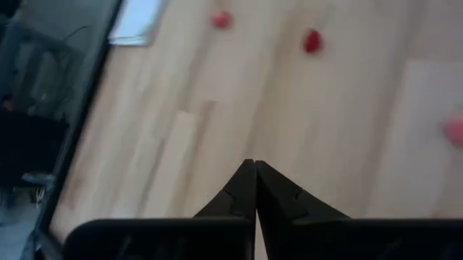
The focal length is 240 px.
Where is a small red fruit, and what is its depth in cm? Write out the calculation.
Position in the image: (314, 40)
Edge pixels: (305, 38), (322, 46)
Span in the image = √((322 − 305)² + (46 − 38)²) = 19 px
Physical span ≈ 2.2 cm
Distance = focal length × physical span ÷ span in the image = 240 × 2.2 ÷ 19 = 27.8 cm
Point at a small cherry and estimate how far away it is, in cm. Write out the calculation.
Position in the image: (221, 18)
Edge pixels: (212, 23), (232, 16)
Span in the image = √((232 − 212)² + (23 − 16)²) = 21 px
Physical span ≈ 3.3 cm
Distance = focal length × physical span ÷ span in the image = 240 × 3.3 ÷ 21 = 37.7 cm
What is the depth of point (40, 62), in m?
2.592
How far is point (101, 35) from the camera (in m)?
0.502
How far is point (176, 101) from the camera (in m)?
0.373
